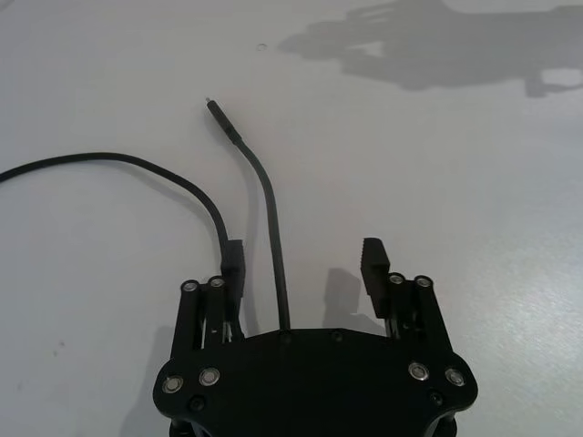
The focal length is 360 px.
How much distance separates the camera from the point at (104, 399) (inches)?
6.4
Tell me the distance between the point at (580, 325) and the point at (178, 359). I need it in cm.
17.0
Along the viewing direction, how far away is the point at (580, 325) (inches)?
6.2
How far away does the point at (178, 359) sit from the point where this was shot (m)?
0.105
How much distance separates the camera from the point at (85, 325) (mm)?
180
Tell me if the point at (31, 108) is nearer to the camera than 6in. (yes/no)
No.
